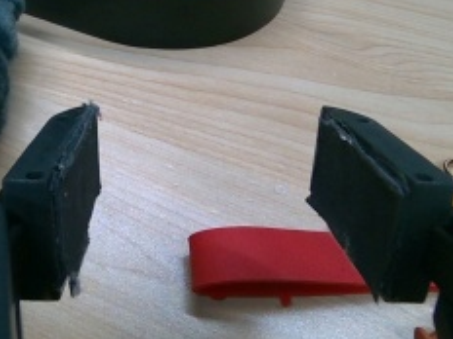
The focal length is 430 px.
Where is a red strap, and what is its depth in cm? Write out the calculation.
Pixel: (266, 263)
Edge pixels: (275, 296), (280, 228)
Span in the image = sqrt((280 - 275)^2 + (296 - 228)^2) = 68 px
Actual span ≈ 2.0 cm
Distance from the camera = focal length * actual span / span in the image = 430 * 2.0 / 68 = 12.6 cm
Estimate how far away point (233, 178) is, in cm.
15.7
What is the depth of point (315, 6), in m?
0.243
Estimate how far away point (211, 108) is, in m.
0.180
